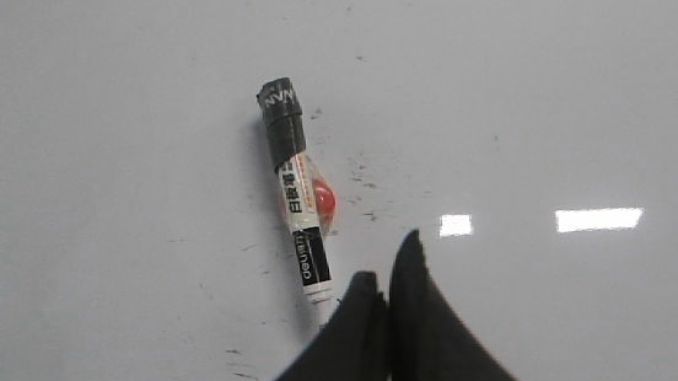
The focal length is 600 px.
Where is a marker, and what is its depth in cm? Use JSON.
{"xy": [279, 105], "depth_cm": 31.4}
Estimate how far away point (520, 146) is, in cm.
34.0
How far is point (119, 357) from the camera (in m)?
0.322
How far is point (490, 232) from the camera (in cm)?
33.2
